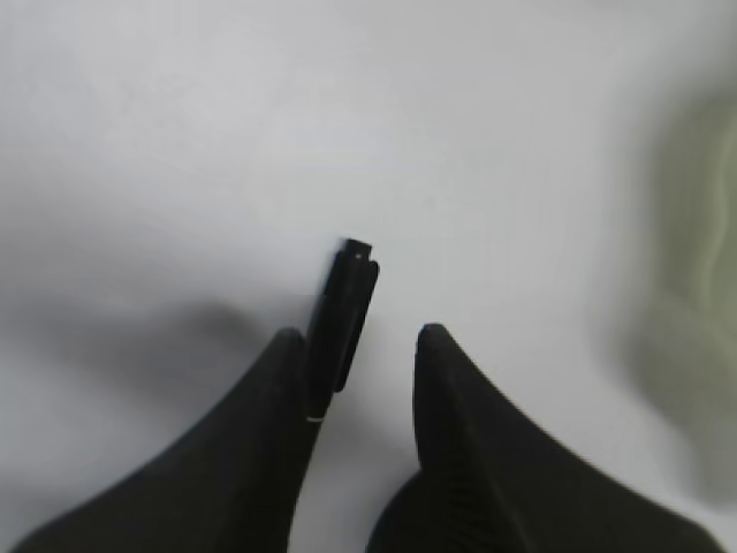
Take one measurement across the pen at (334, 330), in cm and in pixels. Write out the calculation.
Real span ≈ 1.4 cm
Edge pixels: (310, 323), (358, 338)
Apparent span = √((358 − 310)² + (338 − 323)²) = 50 px
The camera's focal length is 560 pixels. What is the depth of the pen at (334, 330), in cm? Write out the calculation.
Distance = focal length × real span ÷ apparent span = 560 × 1.4 ÷ 50 = 15.7 cm
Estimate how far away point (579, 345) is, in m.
0.185
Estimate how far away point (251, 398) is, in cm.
8.9
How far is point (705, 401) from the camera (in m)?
0.204
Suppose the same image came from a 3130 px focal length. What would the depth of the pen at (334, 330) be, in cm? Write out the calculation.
Distance = focal length × real span ÷ apparent span = 3130 × 1.4 ÷ 50 = 87.6 cm
